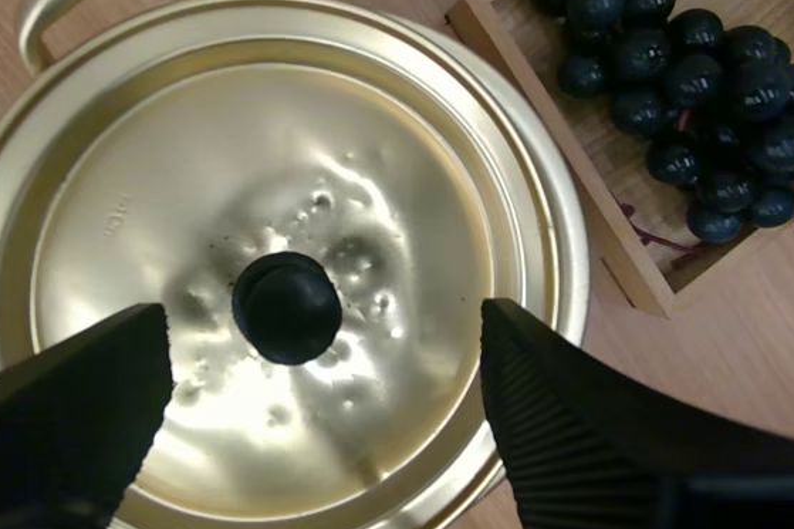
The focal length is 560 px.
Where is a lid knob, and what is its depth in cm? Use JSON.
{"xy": [286, 306], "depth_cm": 13.4}
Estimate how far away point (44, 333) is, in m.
0.15
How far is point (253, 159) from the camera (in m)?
0.16
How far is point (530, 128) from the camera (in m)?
0.17
